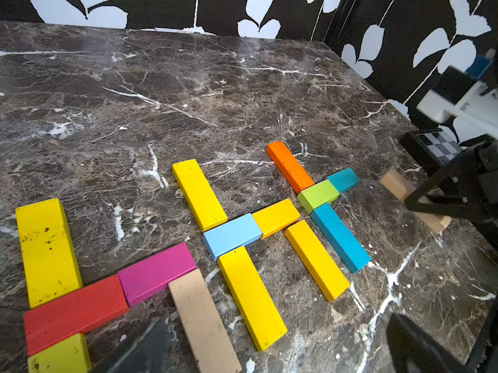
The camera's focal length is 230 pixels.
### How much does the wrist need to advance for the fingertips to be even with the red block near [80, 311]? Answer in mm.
57 millimeters

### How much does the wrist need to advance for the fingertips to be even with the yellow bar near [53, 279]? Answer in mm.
72 millimeters

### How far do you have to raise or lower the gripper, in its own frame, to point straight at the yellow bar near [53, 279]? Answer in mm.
49 millimeters down

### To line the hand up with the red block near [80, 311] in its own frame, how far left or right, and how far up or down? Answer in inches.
5.9 inches left, 2.6 inches down

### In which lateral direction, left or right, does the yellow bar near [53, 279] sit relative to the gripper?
left

